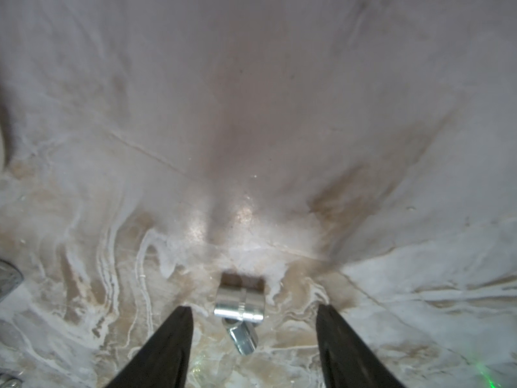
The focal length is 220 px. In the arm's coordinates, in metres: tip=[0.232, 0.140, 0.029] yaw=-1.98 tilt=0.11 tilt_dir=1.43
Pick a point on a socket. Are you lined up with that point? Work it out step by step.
Socket: pixel (240, 304)
Spot straight below the gripper: (259, 287)
Offset right in the image ~ -0.009 m
Offset up in the image ~ -0.005 m
Image right, in the arm's axes = (cos(yaw), sin(yaw)) = (cos(-1.98), sin(-1.98)) = (-0.398, -0.917)
Image up, in the arm's axes = (-sin(yaw), cos(yaw)) = (0.917, -0.398)
Move = offset right * image right + offset up * image up = -0.009 * (-0.398, -0.917) + (-0.005) * (0.917, -0.398) = (-0.001, 0.010) m
New position = tip + move = (0.232, 0.140) + (-0.001, 0.010) = (0.231, 0.150) m
Distance to move = sqrt((-0.001)**2 + 0.010**2) = 0.010 m
Lined up (within 0.02 m)? 0.010 < 0.02, so yes
